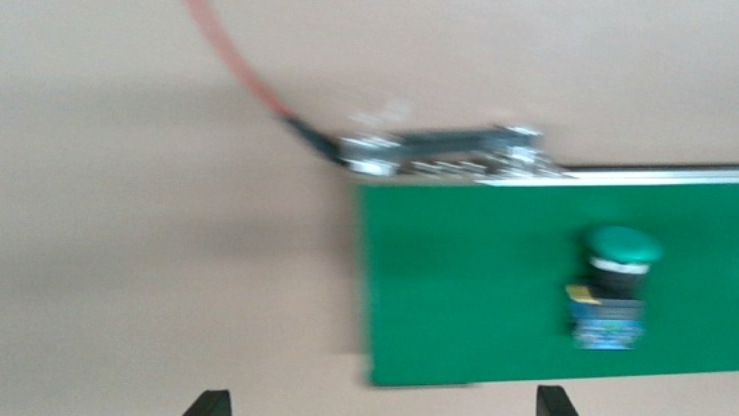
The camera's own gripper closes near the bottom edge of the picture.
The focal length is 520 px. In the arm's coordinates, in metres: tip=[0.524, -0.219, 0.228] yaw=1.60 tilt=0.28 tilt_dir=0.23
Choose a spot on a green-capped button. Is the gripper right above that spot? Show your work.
Green-capped button: at (618, 244)
Where the gripper would land: (386, 208)
Error right in the picture ≈ 0.149 m
Error up in the picture ≈ -0.029 m
Picture right, in the arm's axes = (cos(yaw), sin(yaw)) = (cos(1.60), sin(1.60)) = (-0.029, 1.000)
Picture up, in the arm's axes = (-sin(yaw), cos(yaw)) = (-1.000, -0.029)
Move = error right × picture right + error up × picture up = 0.149 × (-0.029, 1.000) + (-0.029) × (-1.000, -0.029) = (0.025, 0.150) m
Target = tip + move = (0.524, -0.219) + (0.025, 0.150) = (0.549, -0.069) m
Distance to move = √(0.025² + 0.150²) = 0.152 m
Lined up (within 0.02 m)? 0.152 ≥ 0.02, so no
